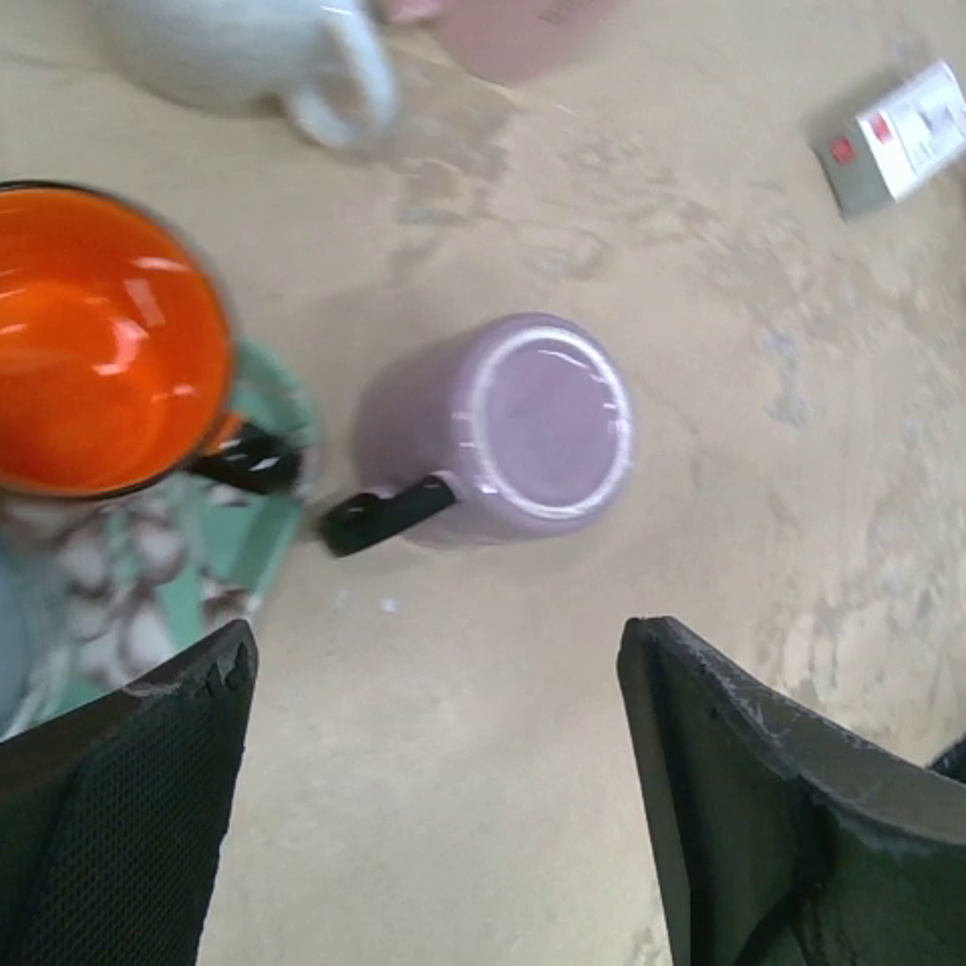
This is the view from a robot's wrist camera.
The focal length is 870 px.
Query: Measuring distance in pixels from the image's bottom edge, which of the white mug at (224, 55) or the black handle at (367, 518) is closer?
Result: the black handle
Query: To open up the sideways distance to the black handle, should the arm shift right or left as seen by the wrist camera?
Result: right
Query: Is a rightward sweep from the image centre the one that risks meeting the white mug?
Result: no
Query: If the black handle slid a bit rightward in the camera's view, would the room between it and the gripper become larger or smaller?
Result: smaller
